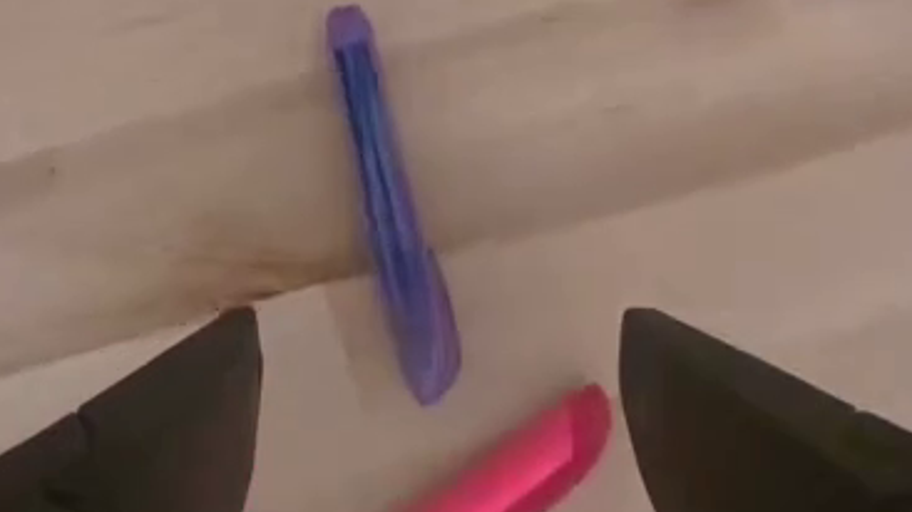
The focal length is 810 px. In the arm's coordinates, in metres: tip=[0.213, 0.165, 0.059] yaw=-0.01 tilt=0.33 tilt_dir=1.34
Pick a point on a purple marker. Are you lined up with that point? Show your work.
Purple marker: at (413, 289)
Spot straight below the gripper: (393, 278)
Error right in the image: about 0.004 m
Error up in the image: about -0.002 m
Image right, in the arm's axes = (cos(yaw), sin(yaw)) = (cos(-0.01), sin(-0.01)) = (1.000, -0.010)
Image up, in the arm's axes = (-sin(yaw), cos(yaw)) = (0.010, 1.000)
Move = error right * image right + error up * image up = 0.004 * (1.000, -0.010) + (-0.002) * (0.010, 1.000) = (0.004, -0.002) m
New position = tip + move = (0.213, 0.165) + (0.004, -0.002) = (0.217, 0.163) m
Length of the move = sqrt(0.004^2 + (-0.002)^2) = 0.004 m
Lined up (within 0.02 m)? 0.004 < 0.02, so yes
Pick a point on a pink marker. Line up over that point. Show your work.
Pink marker: at (540, 463)
Spot straight below the gripper: (393, 278)
Error right in the image: about 0.032 m
Error up in the image: about -0.041 m
Image right, in the arm's axes = (cos(yaw), sin(yaw)) = (cos(-0.01), sin(-0.01)) = (1.000, -0.010)
Image up, in the arm's axes = (-sin(yaw), cos(yaw)) = (0.010, 1.000)
Move = error right * image right + error up * image up = 0.032 * (1.000, -0.010) + (-0.041) * (0.010, 1.000) = (0.032, -0.041) m
New position = tip + move = (0.213, 0.165) + (0.032, -0.041) = (0.245, 0.124) m
Length of the move = sqrt(0.032^2 + (-0.041)^2) = 0.052 m
Lined up already (within 0.02 m)? 0.052 >= 0.02, so no
